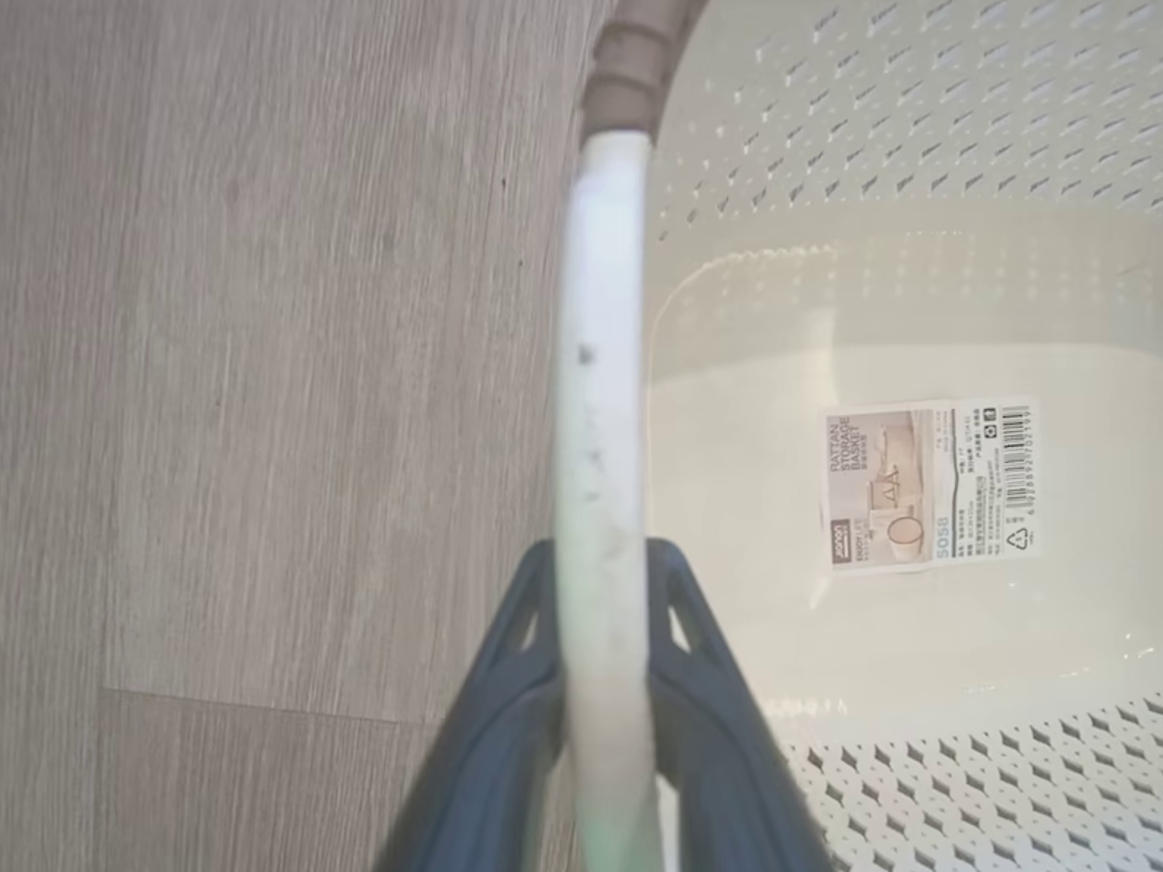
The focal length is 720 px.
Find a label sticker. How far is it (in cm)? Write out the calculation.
Location: (929, 471)
Edge pixels: (926, 402), (935, 566)
Span in the image = sqrt((935 - 926)^2 + (566 - 402)^2) = 164 px
Physical span ≈ 6.3 cm
Distance = focal length * physical span / span in the image = 720 * 6.3 / 164 = 27.7 cm
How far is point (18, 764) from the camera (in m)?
0.273
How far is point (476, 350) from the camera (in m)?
0.273
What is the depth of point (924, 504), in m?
0.269
